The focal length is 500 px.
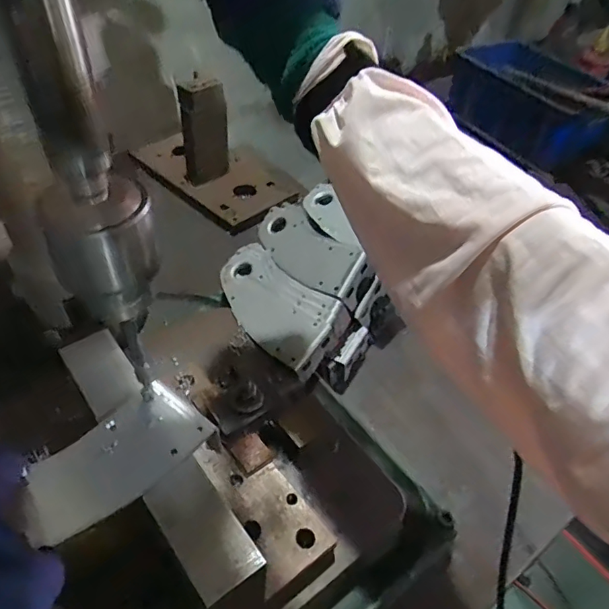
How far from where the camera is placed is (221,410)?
43.1 cm

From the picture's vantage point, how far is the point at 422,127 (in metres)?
0.27

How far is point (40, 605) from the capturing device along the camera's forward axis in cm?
25.3

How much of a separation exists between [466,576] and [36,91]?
487mm

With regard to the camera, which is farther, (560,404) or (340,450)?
(340,450)

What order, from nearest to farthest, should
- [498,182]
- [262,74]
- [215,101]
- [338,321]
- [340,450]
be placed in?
[498,182]
[262,74]
[340,450]
[338,321]
[215,101]

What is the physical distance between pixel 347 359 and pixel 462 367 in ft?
1.00

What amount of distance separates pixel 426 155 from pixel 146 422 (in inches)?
9.46

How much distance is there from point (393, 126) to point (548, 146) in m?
0.83

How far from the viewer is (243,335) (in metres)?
0.54

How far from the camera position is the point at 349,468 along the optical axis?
45.1 centimetres

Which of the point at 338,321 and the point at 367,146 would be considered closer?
the point at 367,146

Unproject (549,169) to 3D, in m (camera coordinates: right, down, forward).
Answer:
(0.492, -0.270, 1.025)

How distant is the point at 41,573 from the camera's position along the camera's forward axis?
0.26 meters

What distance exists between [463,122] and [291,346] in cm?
86.3

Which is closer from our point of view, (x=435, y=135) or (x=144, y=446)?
(x=435, y=135)

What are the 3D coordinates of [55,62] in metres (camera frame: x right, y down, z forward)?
(-0.090, -0.087, 0.177)

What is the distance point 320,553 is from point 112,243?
0.28m

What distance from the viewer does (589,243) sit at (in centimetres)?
22.1

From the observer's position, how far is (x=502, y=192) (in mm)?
241

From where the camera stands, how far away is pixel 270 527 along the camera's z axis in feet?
1.26

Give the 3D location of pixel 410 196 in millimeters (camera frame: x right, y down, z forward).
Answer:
(53, -54, 252)

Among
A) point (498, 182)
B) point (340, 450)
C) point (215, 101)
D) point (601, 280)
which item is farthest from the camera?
point (215, 101)
